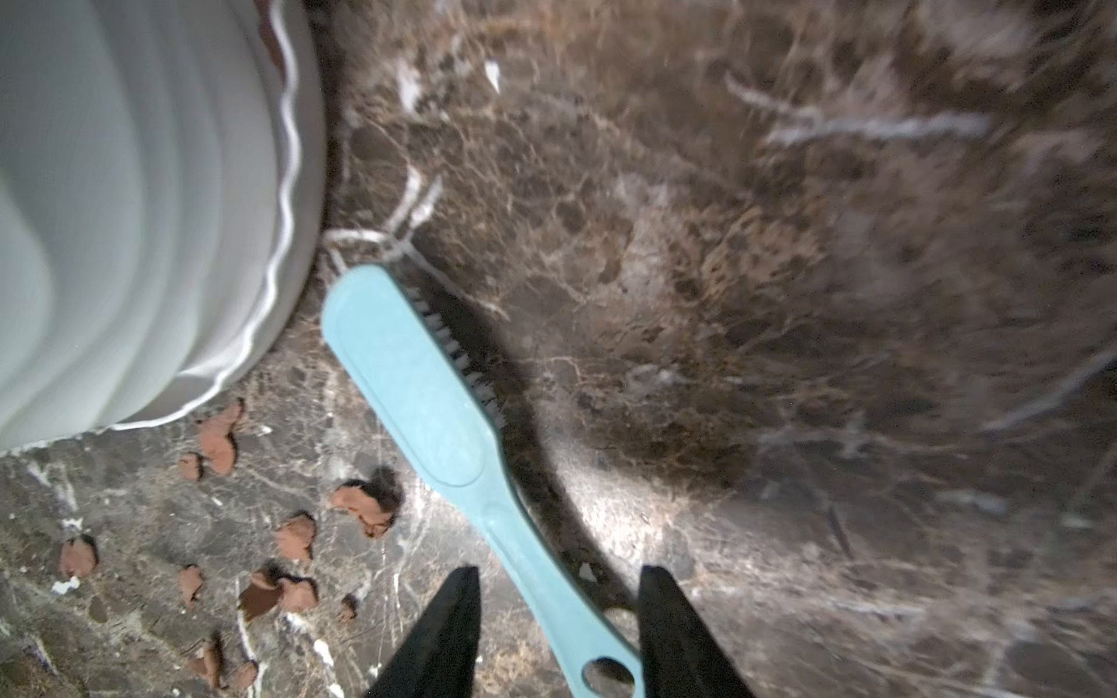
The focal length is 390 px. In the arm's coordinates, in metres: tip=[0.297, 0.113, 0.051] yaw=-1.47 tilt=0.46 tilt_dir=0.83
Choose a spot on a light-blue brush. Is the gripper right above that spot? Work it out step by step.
Light-blue brush: pixel (401, 357)
Going straight down, the gripper lands at: (593, 502)
Offset right in the image ≈ -0.057 m
Offset up in the image ≈ 0.046 m
Image right, in the arm's axes = (cos(yaw), sin(yaw)) = (cos(-1.47), sin(-1.47)) = (0.101, -0.995)
Image up, in the arm's axes = (-sin(yaw), cos(yaw)) = (0.995, 0.101)
Move = offset right * image right + offset up * image up = -0.057 * (0.101, -0.995) + 0.046 * (0.995, 0.101) = (0.040, 0.061) m
Target = tip + move = (0.297, 0.113) + (0.040, 0.061) = (0.337, 0.174) m
Distance to move = sqrt(0.040^2 + 0.061^2) = 0.073 m
Lined up (within 0.02 m)? 0.073 >= 0.02, so no
